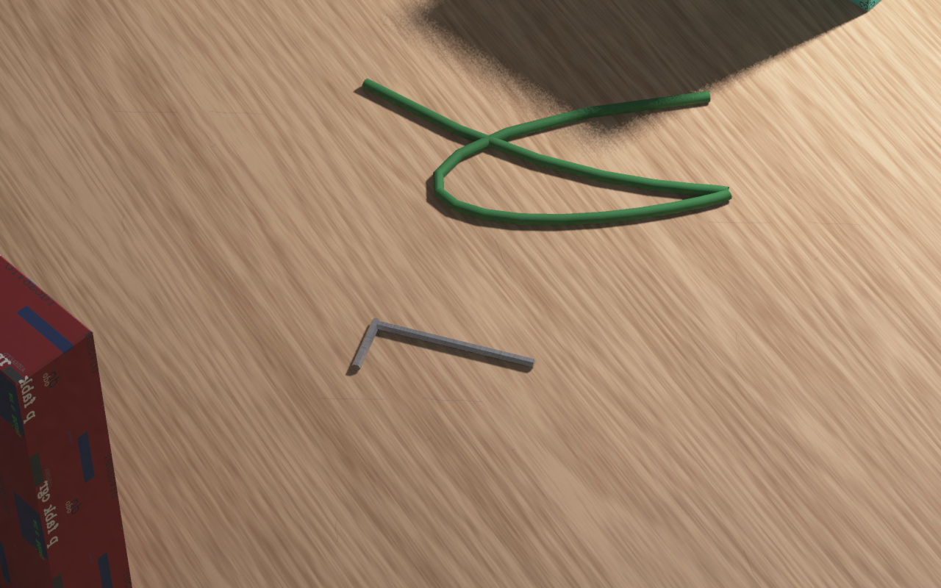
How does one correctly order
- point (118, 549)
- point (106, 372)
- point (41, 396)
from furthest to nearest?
1. point (106, 372)
2. point (118, 549)
3. point (41, 396)

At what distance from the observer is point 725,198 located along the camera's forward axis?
1.443 m

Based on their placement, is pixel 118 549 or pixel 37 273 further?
pixel 37 273

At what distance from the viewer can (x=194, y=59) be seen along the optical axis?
1.511 m

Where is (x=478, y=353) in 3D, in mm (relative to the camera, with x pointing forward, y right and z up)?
(1384, 4, -27)

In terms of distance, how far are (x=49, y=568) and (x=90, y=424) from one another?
0.245ft

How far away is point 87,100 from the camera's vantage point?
4.898 ft

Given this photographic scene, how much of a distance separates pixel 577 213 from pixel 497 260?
0.046m

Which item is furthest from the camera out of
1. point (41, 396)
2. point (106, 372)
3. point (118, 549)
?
point (106, 372)

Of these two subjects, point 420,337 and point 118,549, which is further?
point 420,337

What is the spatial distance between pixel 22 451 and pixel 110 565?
0.344 feet

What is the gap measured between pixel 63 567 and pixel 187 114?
12.53 inches

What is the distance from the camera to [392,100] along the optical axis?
1.487 meters

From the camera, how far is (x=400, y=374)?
137.8 cm

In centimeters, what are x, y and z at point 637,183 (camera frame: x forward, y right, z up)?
(144.9, 8.0, 5.3)

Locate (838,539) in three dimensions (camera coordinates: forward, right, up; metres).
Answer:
(1.316, 0.160, -0.107)

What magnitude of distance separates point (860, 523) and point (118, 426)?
333 mm

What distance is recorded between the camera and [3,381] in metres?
1.152

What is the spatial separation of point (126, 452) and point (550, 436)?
19.0cm

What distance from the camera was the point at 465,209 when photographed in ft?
4.718

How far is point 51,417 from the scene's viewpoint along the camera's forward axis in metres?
1.173

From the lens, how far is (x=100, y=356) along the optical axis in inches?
54.57
